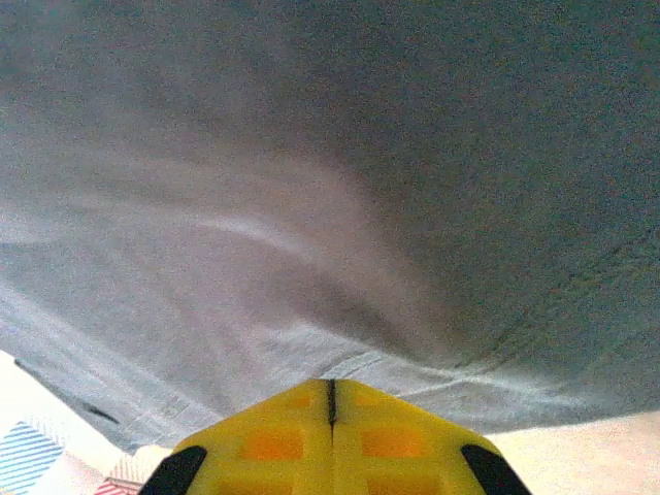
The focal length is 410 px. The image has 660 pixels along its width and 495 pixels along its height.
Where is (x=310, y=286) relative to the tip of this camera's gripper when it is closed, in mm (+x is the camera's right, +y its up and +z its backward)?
(-5, 26, -5)

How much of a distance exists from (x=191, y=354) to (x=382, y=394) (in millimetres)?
99

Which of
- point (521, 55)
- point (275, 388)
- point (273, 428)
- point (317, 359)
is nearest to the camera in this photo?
point (521, 55)

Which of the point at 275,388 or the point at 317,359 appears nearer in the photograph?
the point at 317,359

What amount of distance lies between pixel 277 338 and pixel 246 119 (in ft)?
0.23

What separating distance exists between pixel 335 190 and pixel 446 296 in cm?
3.1

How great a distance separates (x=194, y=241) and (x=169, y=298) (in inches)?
1.43

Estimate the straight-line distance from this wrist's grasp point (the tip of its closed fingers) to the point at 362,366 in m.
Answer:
0.02

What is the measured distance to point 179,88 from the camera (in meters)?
0.07

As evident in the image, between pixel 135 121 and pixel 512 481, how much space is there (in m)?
0.09

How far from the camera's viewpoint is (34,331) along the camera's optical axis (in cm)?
21.2

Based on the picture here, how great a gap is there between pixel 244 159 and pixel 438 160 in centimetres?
3.7

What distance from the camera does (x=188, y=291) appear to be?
0.12m

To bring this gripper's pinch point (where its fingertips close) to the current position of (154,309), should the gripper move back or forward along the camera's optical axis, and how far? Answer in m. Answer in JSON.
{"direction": "forward", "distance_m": 0.051}

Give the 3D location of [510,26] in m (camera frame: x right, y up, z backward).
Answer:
(0.022, 0.027, -0.048)

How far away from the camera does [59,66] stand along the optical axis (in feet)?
0.27

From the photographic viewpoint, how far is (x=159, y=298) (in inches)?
5.37

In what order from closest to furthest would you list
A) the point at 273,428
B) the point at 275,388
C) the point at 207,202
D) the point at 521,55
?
the point at 521,55 < the point at 273,428 < the point at 207,202 < the point at 275,388

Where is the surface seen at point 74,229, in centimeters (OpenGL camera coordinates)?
(-8.0, 0.6, -12.8)

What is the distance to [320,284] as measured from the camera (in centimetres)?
9.6

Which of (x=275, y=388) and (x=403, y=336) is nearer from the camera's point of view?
(x=403, y=336)

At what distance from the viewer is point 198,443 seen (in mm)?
65

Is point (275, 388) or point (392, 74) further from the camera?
point (275, 388)

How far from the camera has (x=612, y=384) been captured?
0.247 feet

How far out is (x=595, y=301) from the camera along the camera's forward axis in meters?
0.07

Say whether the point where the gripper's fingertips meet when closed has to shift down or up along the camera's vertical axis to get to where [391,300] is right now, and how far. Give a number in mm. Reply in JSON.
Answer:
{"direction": "up", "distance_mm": 24}

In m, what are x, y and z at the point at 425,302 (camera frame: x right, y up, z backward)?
(0.021, -0.011, -0.086)
